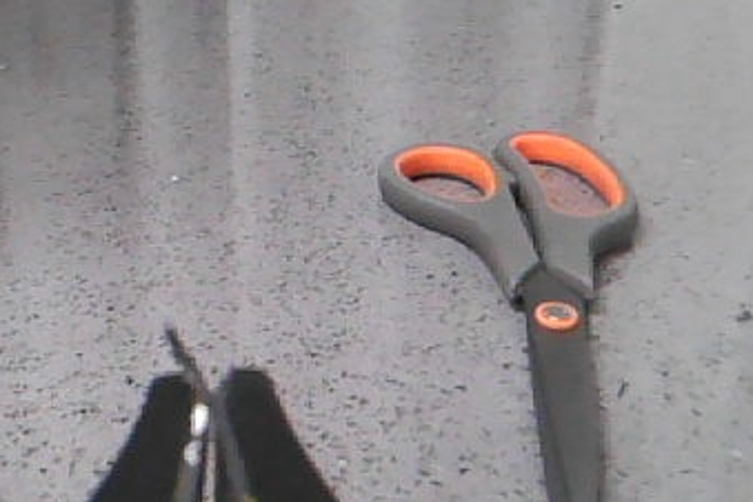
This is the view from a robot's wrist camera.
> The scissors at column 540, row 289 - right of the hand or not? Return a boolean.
true
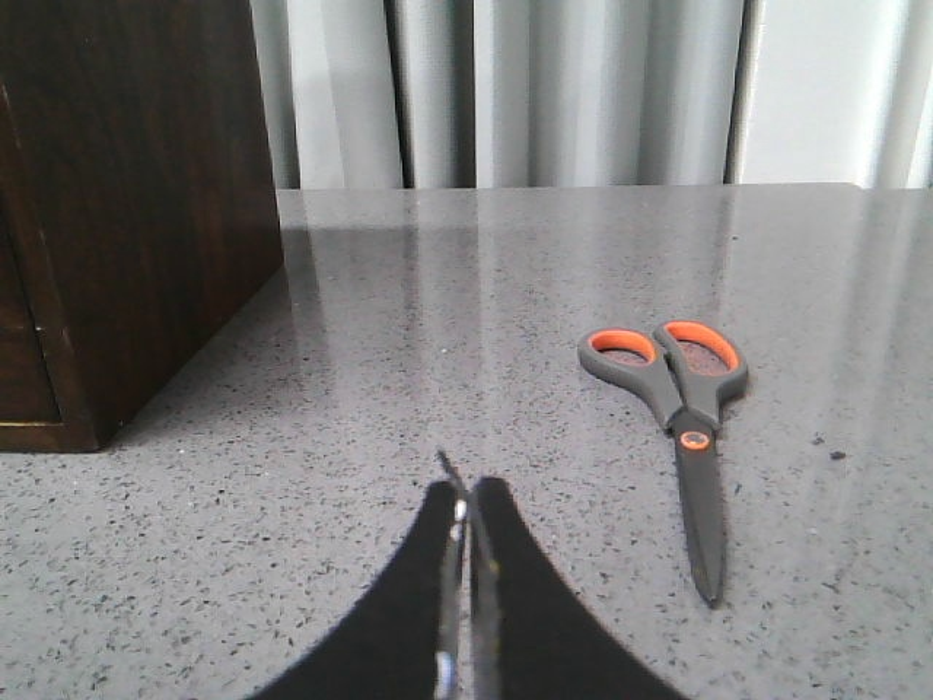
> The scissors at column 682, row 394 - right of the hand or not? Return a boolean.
true
